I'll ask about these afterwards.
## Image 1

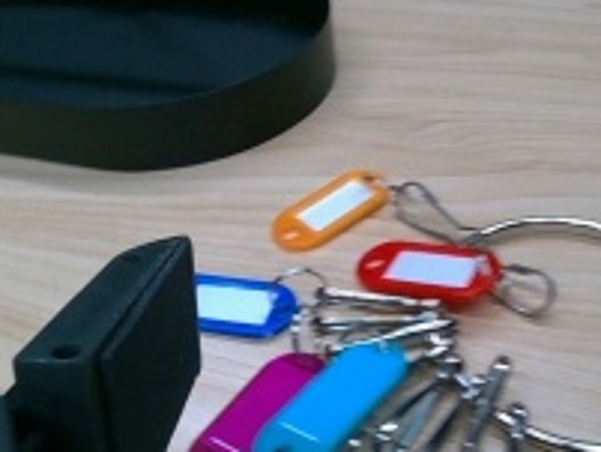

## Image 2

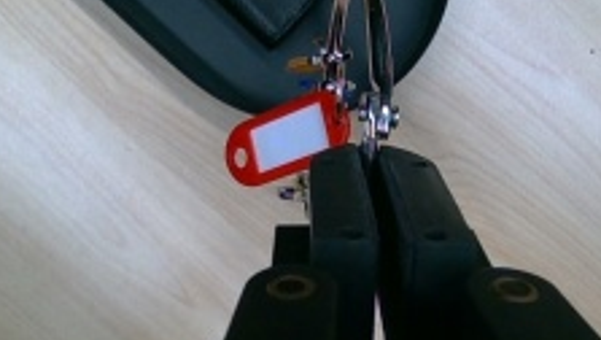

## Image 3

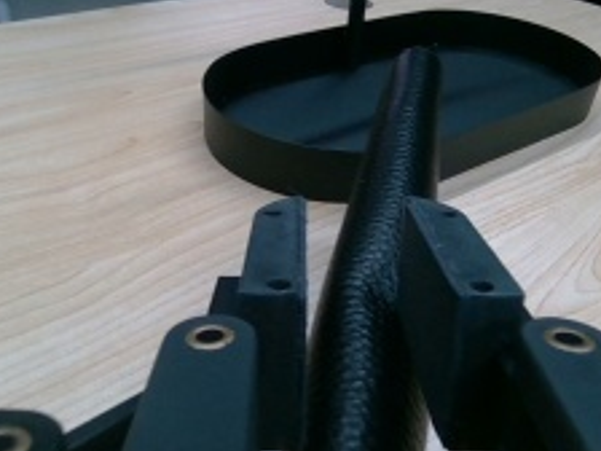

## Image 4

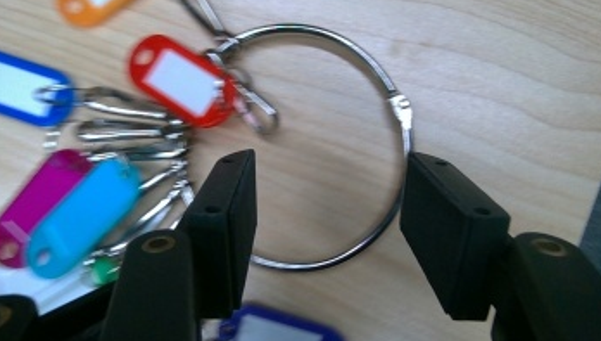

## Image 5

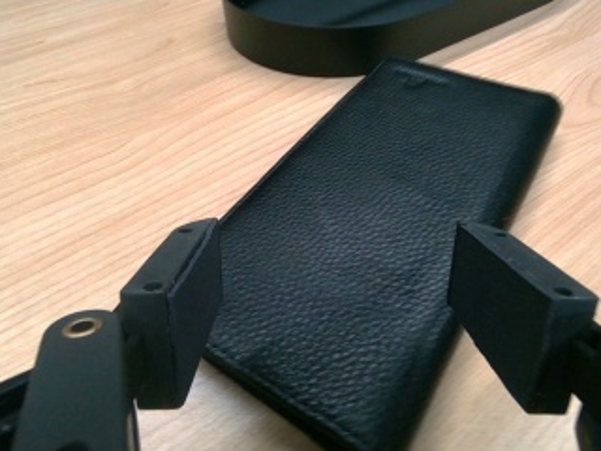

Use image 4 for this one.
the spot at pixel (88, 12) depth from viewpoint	13.7 centimeters
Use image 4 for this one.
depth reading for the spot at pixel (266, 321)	13.4 centimeters
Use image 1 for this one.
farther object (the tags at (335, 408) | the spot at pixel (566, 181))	The spot at pixel (566, 181)
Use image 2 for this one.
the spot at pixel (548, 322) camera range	6.4 centimeters
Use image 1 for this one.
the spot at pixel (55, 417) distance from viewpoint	7.0 centimeters
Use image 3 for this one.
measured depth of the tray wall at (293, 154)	28.5 centimeters
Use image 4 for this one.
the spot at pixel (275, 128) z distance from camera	13.8 centimeters
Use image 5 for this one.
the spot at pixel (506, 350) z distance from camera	7.7 centimeters
